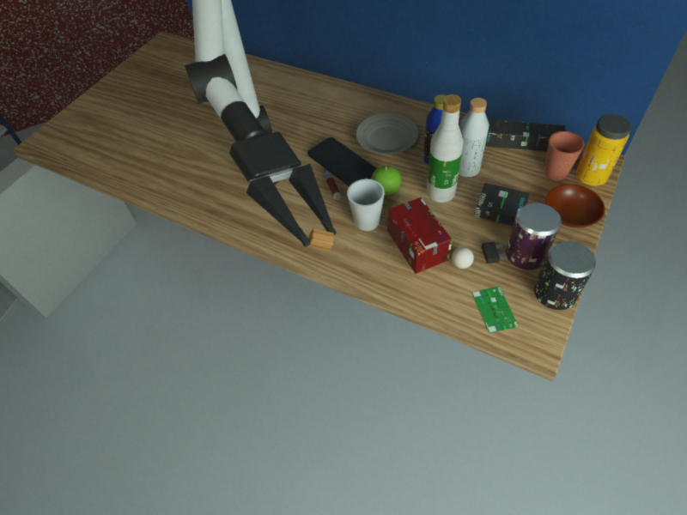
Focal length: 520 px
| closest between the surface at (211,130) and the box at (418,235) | box at (418,235) |
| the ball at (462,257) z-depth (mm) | 945 |
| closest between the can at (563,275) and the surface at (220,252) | can at (563,275) |
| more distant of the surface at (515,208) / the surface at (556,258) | surface at (515,208) |
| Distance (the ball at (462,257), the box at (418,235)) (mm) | 89 |
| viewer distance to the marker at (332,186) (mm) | 1099 |
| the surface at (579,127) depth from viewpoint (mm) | 1283 |
